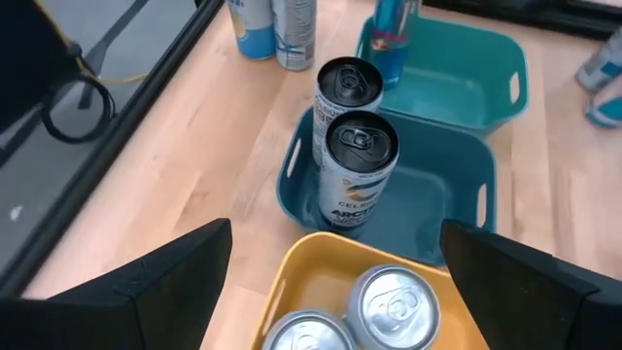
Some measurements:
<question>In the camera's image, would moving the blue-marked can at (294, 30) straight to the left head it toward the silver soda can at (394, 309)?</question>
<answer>No</answer>
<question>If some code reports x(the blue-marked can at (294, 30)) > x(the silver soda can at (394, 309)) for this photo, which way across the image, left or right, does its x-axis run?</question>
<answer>Left</answer>
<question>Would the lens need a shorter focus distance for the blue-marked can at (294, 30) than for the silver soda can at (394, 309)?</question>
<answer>No</answer>
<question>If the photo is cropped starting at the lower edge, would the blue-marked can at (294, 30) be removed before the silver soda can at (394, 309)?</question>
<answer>No</answer>
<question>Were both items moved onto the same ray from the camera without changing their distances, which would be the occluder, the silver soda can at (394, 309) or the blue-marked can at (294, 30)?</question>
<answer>The silver soda can</answer>
